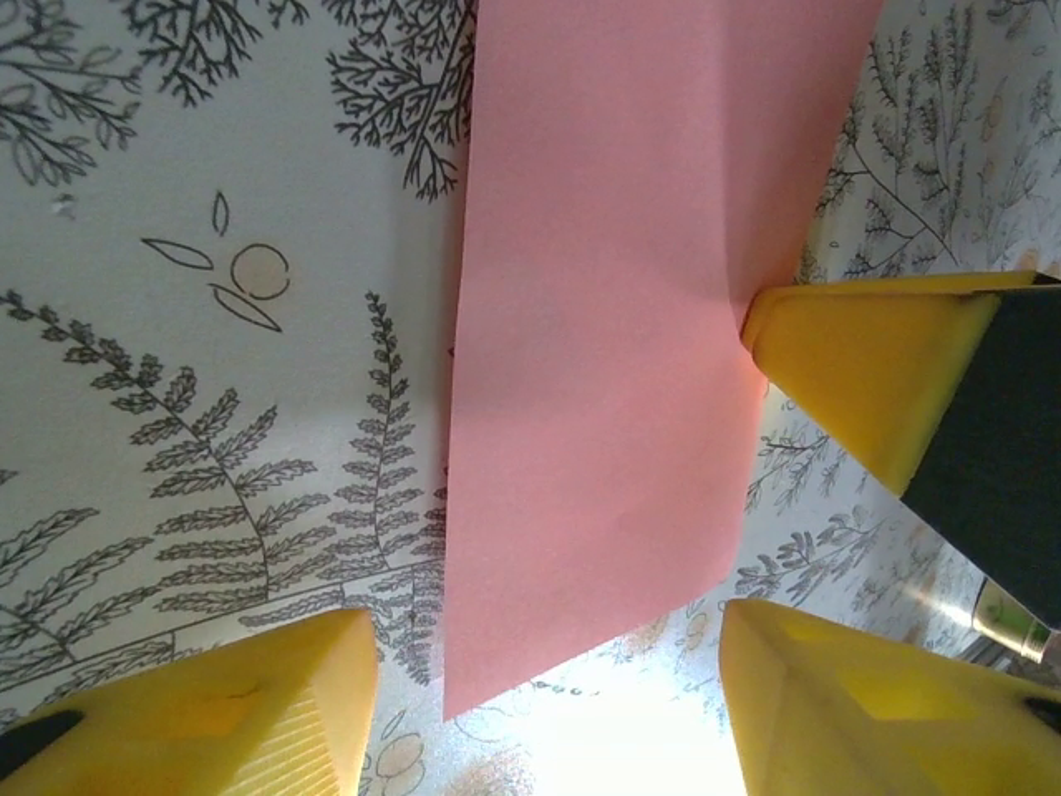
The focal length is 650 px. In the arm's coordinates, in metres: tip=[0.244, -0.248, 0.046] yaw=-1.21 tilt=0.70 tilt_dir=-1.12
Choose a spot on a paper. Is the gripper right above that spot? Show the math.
Paper: pixel (654, 145)
Spot straight below the gripper: (433, 539)
Offset right in the picture ≈ 0.051 m
Offset up in the picture ≈ 0.064 m
Picture right, in the arm's axes = (cos(yaw), sin(yaw)) = (cos(-1.21), sin(-1.21)) = (0.353, -0.936)
Picture up, in the arm's axes = (-sin(yaw), cos(yaw)) = (0.936, 0.353)
Move = offset right × picture right + offset up × picture up = 0.051 × (0.353, -0.936) + 0.064 × (0.936, 0.353) = (0.078, -0.025) m
Target = tip + move = (0.244, -0.248) + (0.078, -0.025) = (0.322, -0.273) m
Distance to move = √(0.078² + (-0.025)²) = 0.082 m
Lined up (within 0.02 m)? 0.082 ≥ 0.02, so no
